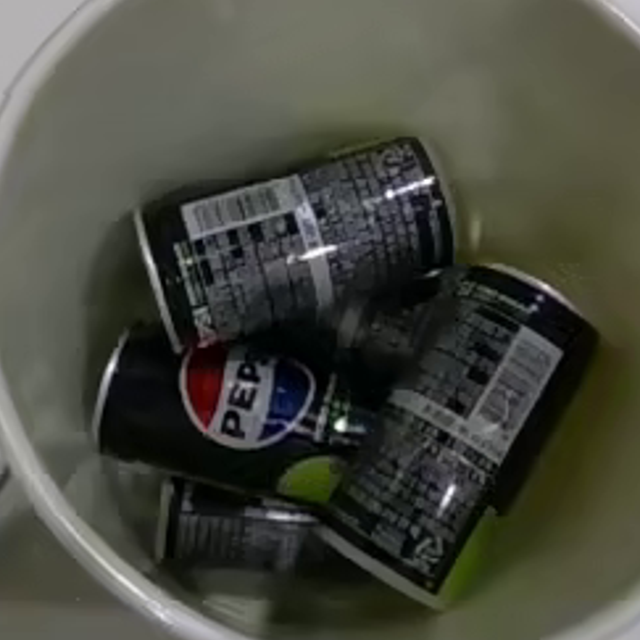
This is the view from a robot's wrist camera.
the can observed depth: 0.35 m.
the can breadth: 0.05 m.
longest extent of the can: 0.11 m.
